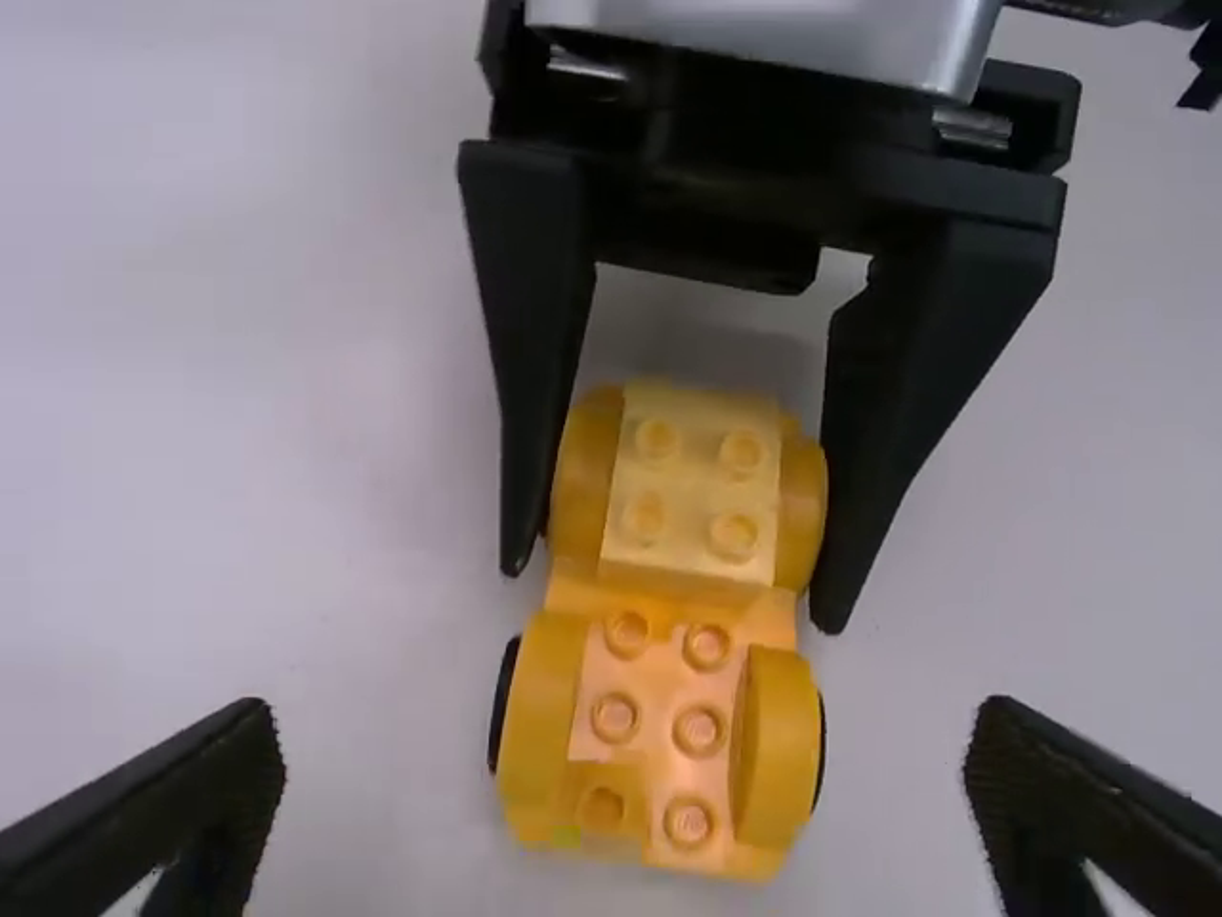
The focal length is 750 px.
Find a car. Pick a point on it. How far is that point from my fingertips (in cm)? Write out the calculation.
Where the fingertips would meet: at (631, 736), depth ≈ 9.5 cm
Car: at (669, 598), depth ≈ 14.6 cm
Forward = object depth − fingertip depth = 14.6 − 9.5 = 5.1 cm
Right of the fingertips ≈ 0.8 cm
Down from the fingertips ≈ -0.8 cm
Straight-line distance = √(forward² + right² + down²) = √(5.1² + 0.8² + (-0.8)²) = 5.2 cm
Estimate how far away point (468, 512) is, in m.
0.176
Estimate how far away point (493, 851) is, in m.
0.147
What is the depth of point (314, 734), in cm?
15.3
